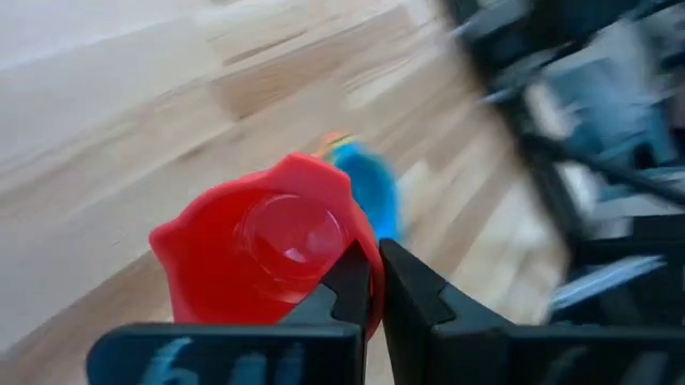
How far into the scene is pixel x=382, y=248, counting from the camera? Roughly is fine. Somewhere near 0.10 meters.
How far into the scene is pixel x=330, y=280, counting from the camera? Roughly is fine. Somewhere near 0.08 meters.
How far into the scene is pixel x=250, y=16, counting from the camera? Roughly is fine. Somewhere near 0.30 meters.
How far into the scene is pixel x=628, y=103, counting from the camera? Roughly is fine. Somewhere near 1.72 meters.
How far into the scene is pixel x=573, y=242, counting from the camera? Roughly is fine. Somewhere near 0.59 meters.
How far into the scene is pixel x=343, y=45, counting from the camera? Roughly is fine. Somewhere near 0.36 meters.
